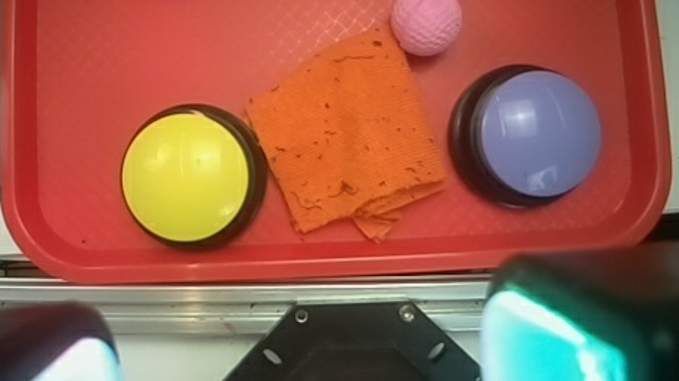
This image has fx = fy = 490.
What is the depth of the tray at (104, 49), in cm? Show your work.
Physical size ≈ 41.9 cm
Edges: (2, 45), (656, 34)
Apparent size = √((656 − 2)² + (45 − 34)²) = 654 px
Depth = focal length × physical size ÷ apparent size = 490 × 41.9 ÷ 654 = 31.4 cm
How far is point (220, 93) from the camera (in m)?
0.318
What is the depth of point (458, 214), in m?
0.309
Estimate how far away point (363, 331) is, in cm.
28.4
